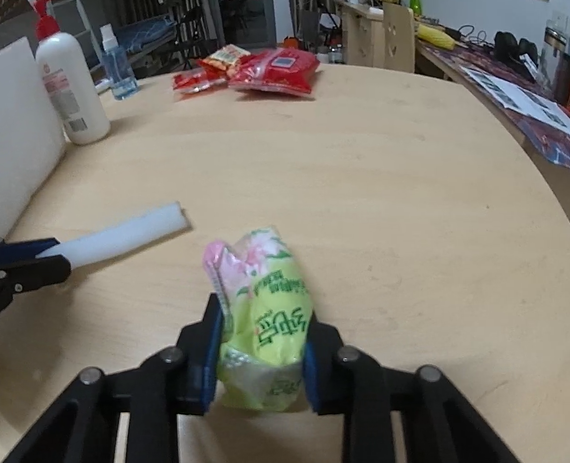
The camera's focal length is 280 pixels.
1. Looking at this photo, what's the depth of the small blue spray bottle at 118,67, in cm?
31.1
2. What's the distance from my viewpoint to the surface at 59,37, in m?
0.159
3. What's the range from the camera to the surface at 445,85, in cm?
34.4
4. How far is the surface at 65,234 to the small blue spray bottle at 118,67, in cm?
30.0
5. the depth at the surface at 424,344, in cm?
11.9
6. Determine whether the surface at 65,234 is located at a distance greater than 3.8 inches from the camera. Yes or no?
Yes
